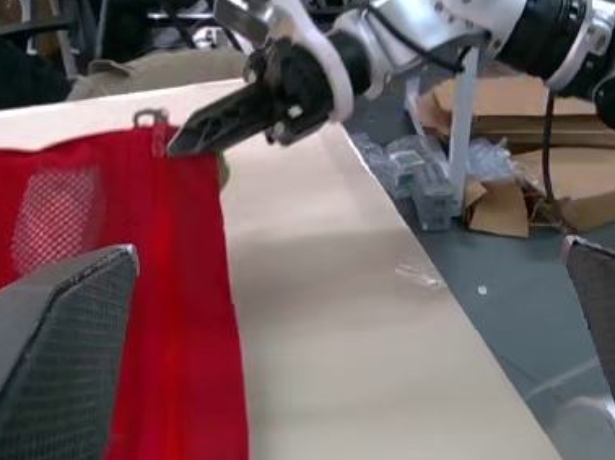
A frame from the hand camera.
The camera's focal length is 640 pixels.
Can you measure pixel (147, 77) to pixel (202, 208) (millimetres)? 711 mm
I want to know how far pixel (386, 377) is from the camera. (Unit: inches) 14.2 in
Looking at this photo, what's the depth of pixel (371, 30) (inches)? 16.2 in
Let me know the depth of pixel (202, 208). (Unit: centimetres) 37.3 cm
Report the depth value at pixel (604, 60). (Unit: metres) 0.416 m
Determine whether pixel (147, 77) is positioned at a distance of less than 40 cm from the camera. no
